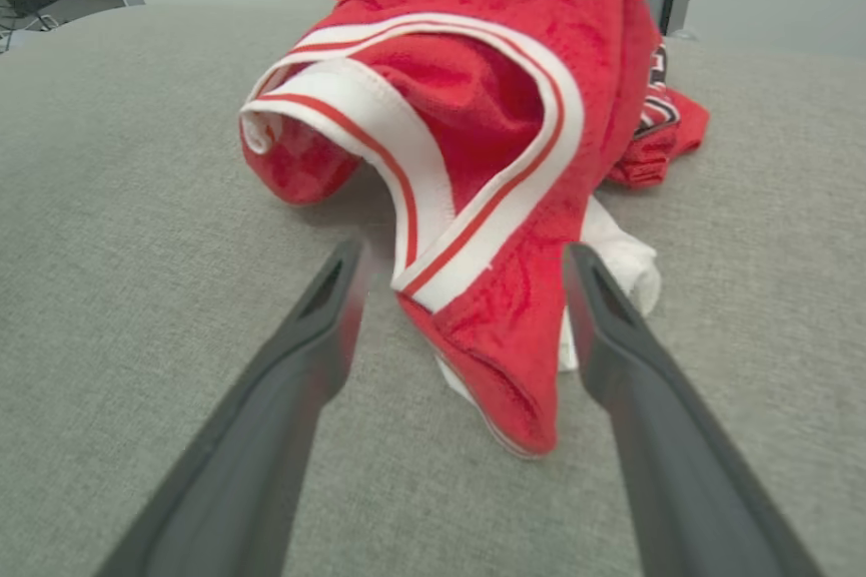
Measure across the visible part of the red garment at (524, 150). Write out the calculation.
Physical span ≈ 12.3 cm
Endpoints: (393, 271), (656, 30)
Span in the image = √((656 - 393)² + (271 - 30)²) = 357 px
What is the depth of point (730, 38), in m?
0.60
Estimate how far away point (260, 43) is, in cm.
39.4
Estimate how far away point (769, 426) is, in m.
0.15
